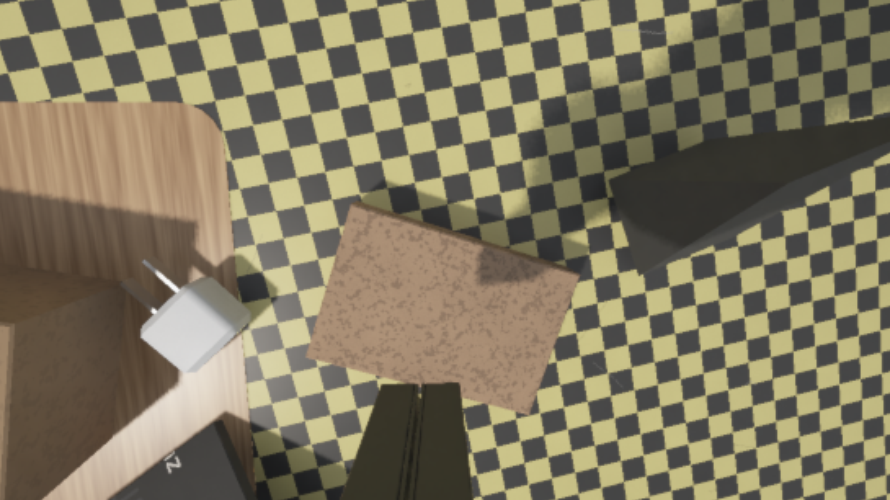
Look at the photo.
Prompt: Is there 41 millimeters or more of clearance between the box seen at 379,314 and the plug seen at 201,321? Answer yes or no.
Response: no

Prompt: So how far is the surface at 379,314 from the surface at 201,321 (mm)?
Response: 68 millimeters

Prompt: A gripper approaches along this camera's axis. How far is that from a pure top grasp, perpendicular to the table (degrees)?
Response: 11 deg

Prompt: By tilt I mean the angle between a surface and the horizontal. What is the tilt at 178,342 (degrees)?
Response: 0 deg

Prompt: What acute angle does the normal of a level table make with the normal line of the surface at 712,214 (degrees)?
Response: 90 deg

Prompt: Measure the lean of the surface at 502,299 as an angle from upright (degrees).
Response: 90 deg

